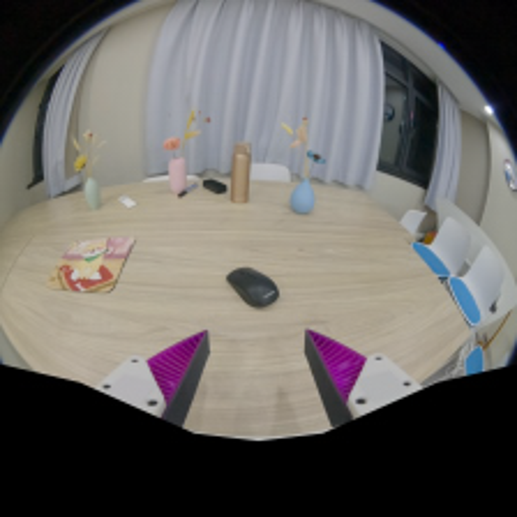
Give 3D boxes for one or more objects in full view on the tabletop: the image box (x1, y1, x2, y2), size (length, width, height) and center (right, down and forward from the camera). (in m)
black computer mouse: [226, 268, 279, 307]; [0.095, 0.055, 0.031]; [-0.012, 0.054, 0.368] m

